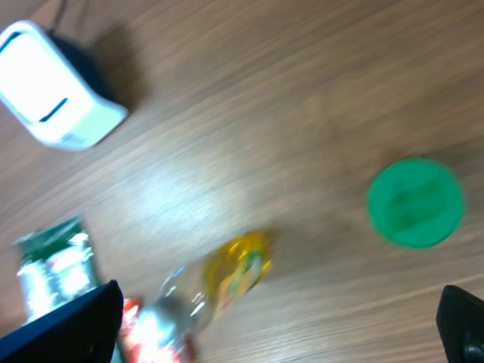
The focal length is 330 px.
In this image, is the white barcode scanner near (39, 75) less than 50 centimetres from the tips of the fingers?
Yep
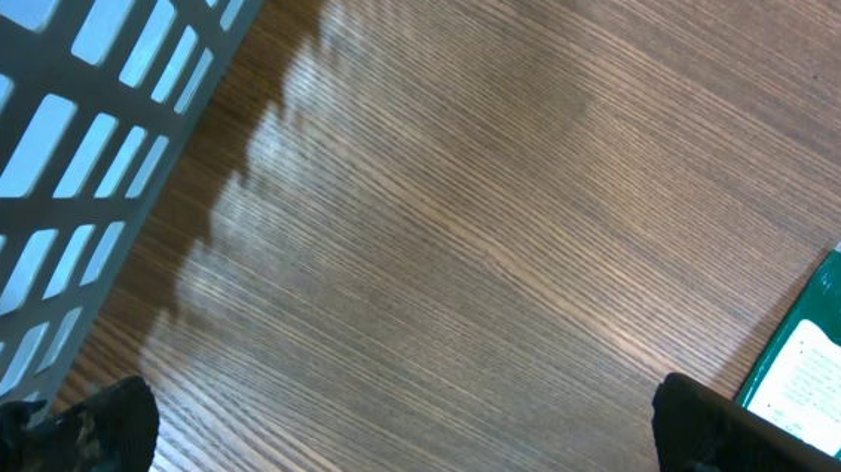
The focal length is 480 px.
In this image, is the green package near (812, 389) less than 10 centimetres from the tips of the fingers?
Nope
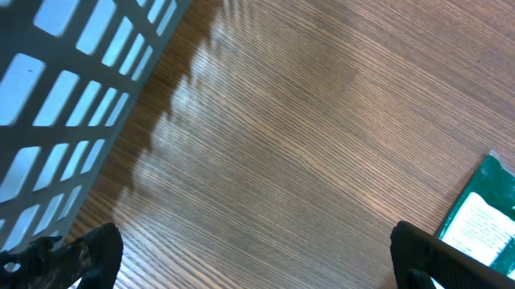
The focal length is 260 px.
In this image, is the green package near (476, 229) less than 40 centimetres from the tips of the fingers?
Yep
